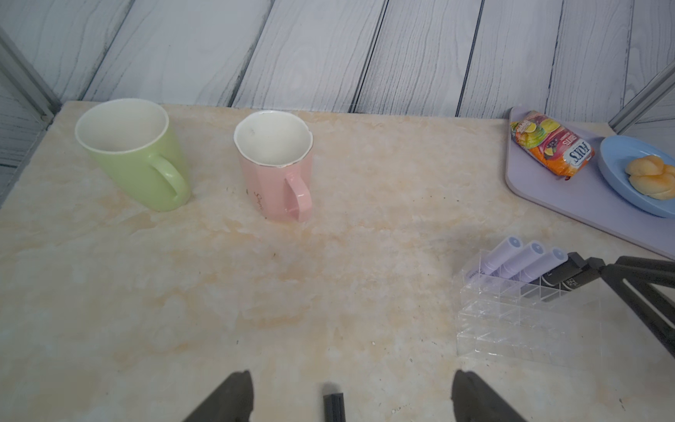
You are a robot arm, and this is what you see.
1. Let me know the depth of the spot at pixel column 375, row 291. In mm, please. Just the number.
310
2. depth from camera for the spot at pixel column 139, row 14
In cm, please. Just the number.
36.4
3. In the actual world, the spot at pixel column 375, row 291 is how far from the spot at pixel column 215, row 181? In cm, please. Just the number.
25.9
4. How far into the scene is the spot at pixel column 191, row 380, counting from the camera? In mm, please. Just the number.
238
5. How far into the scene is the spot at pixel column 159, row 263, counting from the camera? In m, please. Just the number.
0.297
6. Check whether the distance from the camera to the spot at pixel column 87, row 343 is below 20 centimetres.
No.
